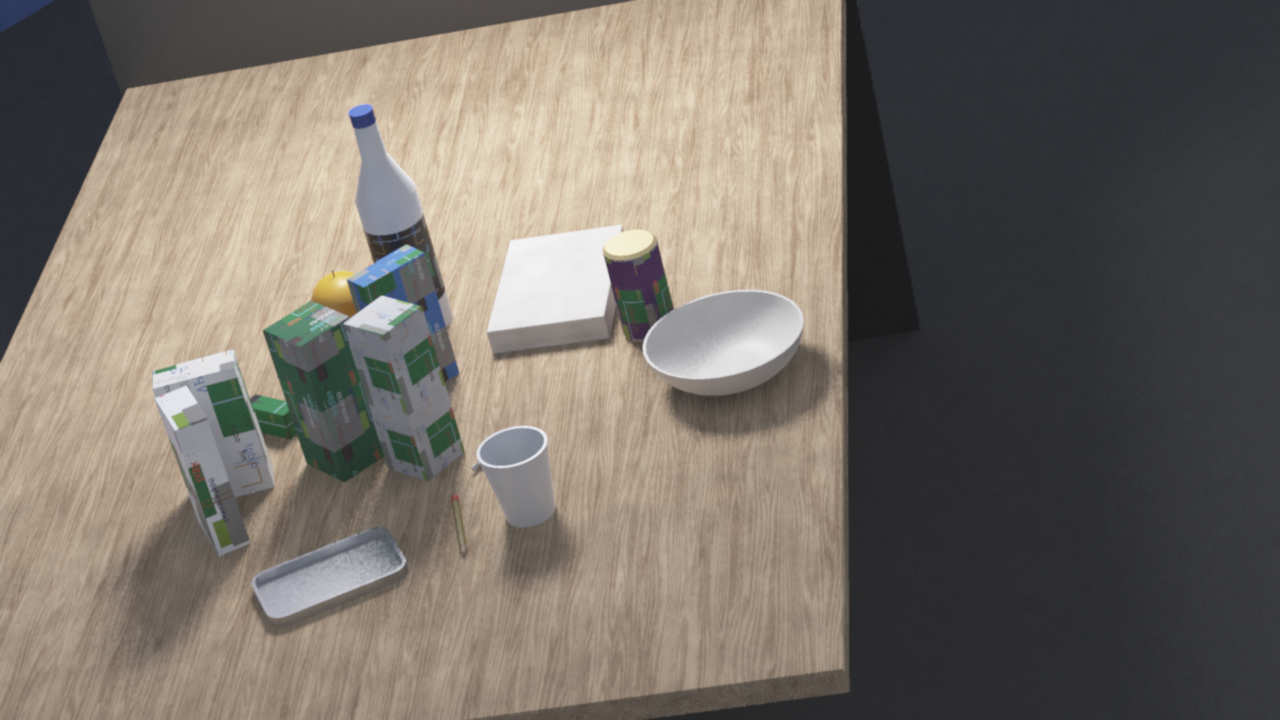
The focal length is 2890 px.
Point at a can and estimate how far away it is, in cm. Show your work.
Position in the image: (637, 281)
Endpoints: (626, 231), (650, 328)
Span in the image = sqrt((650 - 626)^2 + (328 - 231)^2) = 100 px
Real span: about 11.8 cm
Distance from the camera = focal length * real span / span in the image = 2890 * 11.8 / 100 = 341.0 cm
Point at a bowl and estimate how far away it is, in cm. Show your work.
Position in the image: (724, 341)
Endpoints: (646, 359), (802, 327)
Span in the image = sqrt((802 - 646)^2 + (359 - 327)^2) = 159 px
Real span: about 18.3 cm
Distance from the camera = focal length * real span / span in the image = 2890 * 18.3 / 159 = 332.6 cm
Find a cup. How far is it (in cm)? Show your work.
Position in the image: (519, 474)
Endpoints: (504, 430), (546, 519)
Span in the image = sqrt((546 - 504)^2 + (519 - 430)^2) = 98 px
Real span: about 10.9 cm
Distance from the camera = focal length * real span / span in the image = 2890 * 10.9 / 98 = 321.4 cm
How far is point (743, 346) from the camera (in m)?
3.376
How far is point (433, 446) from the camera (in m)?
3.278
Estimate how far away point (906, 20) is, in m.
5.521
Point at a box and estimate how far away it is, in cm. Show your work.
Position in the image: (202, 470)
Endpoints: (174, 391), (231, 550)
Span in the image = sqrt((231 - 174)^2 + (550 - 391)^2) = 169 px
Real span: about 19.0 cm
Distance from the camera = focal length * real span / span in the image = 2890 * 19.0 / 169 = 324.9 cm
